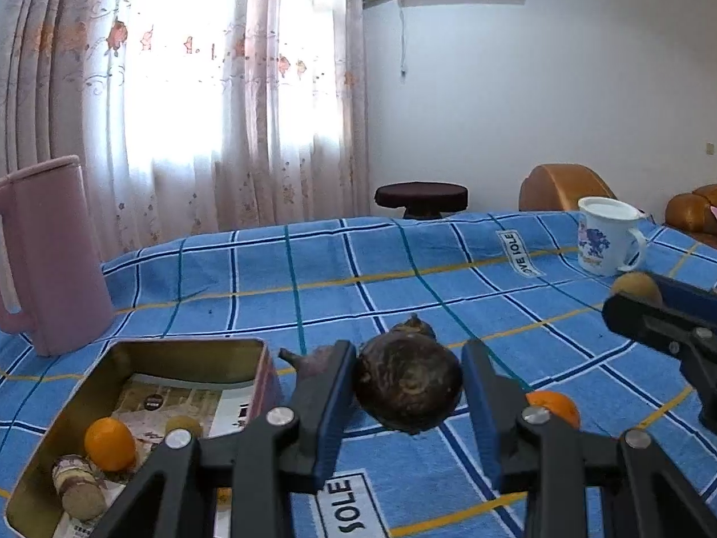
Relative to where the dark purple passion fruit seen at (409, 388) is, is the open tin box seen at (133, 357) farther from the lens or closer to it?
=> farther
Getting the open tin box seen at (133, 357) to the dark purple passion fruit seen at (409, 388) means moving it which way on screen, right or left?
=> right
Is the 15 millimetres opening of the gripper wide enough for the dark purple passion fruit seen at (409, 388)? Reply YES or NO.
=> NO
